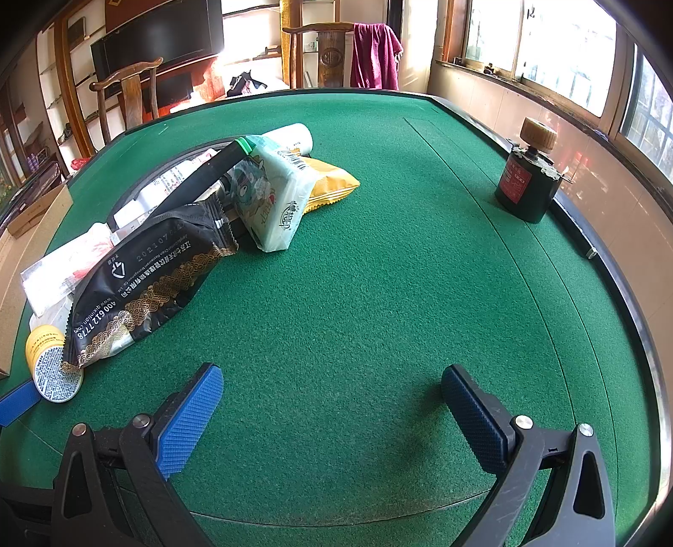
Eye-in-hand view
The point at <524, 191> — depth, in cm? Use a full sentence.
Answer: The estimated depth of the point at <524, 191> from the camera is 18.7cm.
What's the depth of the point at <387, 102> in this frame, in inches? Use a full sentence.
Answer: The point at <387, 102> sits 17.4in from the camera.
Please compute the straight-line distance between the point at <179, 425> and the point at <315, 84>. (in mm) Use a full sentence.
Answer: distance from the point at <179, 425> to the point at <315, 84> is roughly 2199mm
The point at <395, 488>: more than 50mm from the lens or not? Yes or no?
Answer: yes
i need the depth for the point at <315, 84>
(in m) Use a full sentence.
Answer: Relative to the camera, the point at <315, 84> sits at a depth of 1.639m.
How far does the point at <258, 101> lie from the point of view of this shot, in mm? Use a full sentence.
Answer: The camera is separated from the point at <258, 101> by 455mm.
